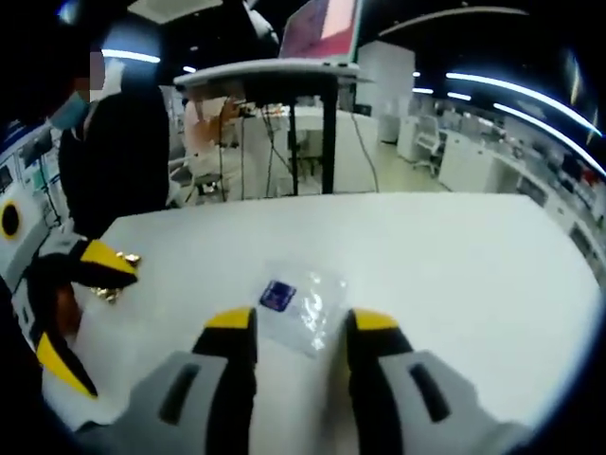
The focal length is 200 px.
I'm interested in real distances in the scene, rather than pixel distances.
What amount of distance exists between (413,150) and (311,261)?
11.444 ft

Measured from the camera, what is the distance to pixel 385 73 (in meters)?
3.11

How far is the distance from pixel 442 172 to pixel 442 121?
2.68 m

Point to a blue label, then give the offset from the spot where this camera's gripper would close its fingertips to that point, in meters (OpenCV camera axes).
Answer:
(277, 296), offset (-0.029, -0.004, 0.007)

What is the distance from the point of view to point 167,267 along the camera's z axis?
155 millimetres

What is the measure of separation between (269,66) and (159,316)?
289 mm

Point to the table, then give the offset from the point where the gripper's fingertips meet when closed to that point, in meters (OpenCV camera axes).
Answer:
[454, 256], offset (0.149, -0.021, 0.035)

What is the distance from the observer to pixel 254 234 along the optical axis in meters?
0.20

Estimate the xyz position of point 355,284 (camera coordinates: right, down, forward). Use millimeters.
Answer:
(41, 47, 146)

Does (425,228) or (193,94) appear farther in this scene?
(193,94)

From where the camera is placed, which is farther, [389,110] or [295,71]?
[389,110]

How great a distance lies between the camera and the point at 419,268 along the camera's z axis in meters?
0.15

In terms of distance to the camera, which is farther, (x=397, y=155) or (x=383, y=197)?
(x=397, y=155)

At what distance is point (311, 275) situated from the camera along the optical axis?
155 millimetres

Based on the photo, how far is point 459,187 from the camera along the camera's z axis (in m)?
1.89

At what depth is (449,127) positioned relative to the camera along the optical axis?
11.000ft

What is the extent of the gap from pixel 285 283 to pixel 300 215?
9.7cm

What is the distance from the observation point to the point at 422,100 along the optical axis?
11.762ft

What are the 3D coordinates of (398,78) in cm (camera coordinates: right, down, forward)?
(210.7, -320.9, 311.7)
